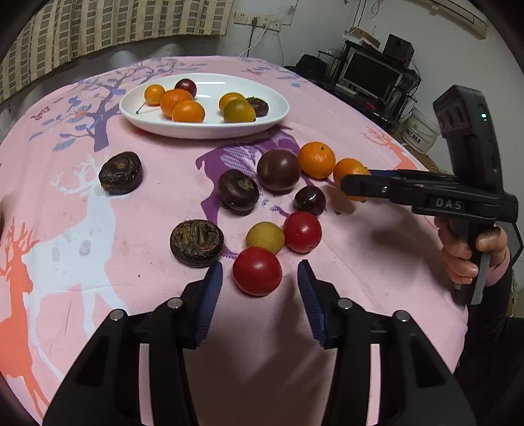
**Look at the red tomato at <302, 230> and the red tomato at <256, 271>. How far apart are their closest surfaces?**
2.6 centimetres

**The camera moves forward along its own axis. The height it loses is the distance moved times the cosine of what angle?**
40 deg

